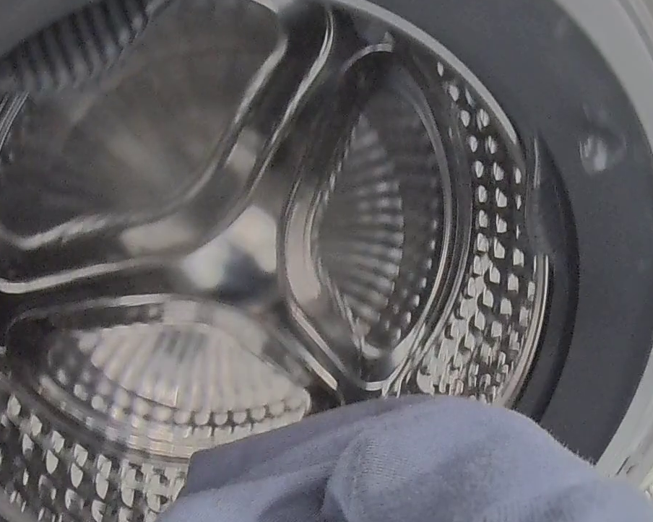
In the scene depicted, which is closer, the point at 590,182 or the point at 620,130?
the point at 620,130

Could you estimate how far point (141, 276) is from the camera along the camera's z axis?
1.065ft

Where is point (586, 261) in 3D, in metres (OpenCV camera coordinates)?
(0.108, -0.004, 0.135)

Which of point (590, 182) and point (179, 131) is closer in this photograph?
point (590, 182)

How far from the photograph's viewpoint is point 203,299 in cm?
34.7

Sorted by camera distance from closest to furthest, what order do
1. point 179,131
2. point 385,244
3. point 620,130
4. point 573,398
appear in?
point 620,130
point 573,398
point 179,131
point 385,244

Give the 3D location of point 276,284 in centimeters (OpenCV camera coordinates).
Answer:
(-4.8, 2.1, 35.9)

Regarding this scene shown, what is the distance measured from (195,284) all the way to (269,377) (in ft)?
0.444

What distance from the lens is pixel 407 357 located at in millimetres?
455

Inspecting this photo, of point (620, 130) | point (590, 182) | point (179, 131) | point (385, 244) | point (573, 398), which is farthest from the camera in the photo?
point (385, 244)

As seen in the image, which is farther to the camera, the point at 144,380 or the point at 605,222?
the point at 144,380

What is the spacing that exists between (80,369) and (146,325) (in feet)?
0.298

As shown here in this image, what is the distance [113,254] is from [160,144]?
9.9cm

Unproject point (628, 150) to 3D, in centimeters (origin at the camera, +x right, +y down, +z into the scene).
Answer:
(8.3, -3.7, 8.5)

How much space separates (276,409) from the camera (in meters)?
0.420

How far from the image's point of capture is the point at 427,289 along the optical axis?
43.5 cm

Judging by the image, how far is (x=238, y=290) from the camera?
351 millimetres

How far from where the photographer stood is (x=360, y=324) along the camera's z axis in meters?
0.425

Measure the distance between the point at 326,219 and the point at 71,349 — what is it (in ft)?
0.920

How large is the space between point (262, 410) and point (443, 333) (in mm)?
233

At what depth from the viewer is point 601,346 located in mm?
138

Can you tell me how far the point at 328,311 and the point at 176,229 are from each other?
0.168m

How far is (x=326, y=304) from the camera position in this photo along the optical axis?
15.28 inches
